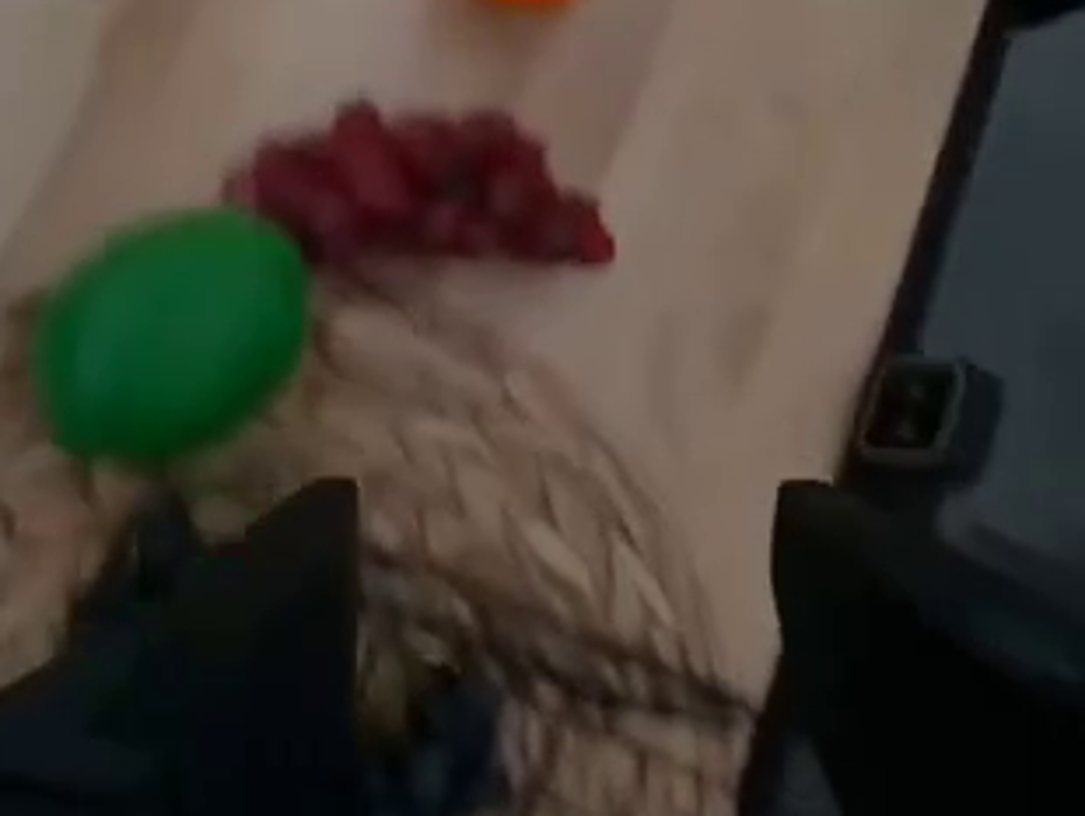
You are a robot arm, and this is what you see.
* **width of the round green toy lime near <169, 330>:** 7 cm
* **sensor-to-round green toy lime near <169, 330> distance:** 31 cm
